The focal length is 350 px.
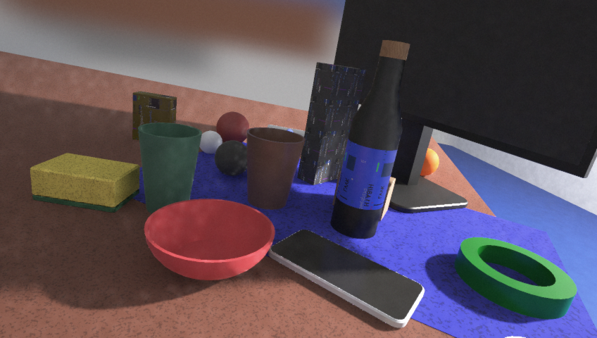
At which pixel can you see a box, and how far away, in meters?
(152, 110), 0.638 meters

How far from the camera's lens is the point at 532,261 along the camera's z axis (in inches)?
15.68

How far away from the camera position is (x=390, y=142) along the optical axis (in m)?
0.391

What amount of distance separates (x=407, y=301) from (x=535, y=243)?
1.001 feet

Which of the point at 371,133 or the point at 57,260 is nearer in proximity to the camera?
the point at 57,260

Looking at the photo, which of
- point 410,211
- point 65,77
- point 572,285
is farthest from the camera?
point 65,77

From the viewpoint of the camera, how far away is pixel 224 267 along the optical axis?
27.7 centimetres

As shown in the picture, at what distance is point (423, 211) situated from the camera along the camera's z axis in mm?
539

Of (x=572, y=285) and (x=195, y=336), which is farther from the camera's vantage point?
(x=572, y=285)

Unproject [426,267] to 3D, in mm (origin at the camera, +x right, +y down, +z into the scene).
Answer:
(144, 111, 389)

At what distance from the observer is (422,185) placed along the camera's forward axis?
63.9 cm

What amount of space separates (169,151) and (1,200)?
0.196 m

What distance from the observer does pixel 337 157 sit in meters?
0.603

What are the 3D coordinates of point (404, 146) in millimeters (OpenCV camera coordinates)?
(193, -42, 631)

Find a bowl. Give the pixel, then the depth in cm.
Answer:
(208, 237), 36.5 cm

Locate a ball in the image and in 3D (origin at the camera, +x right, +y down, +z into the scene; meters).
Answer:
(232, 127), at (-0.131, -0.083, 0.687)

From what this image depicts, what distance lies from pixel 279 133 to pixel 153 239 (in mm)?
236

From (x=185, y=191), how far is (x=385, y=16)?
50.1 centimetres

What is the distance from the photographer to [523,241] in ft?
1.639

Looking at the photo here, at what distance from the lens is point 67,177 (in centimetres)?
37.9
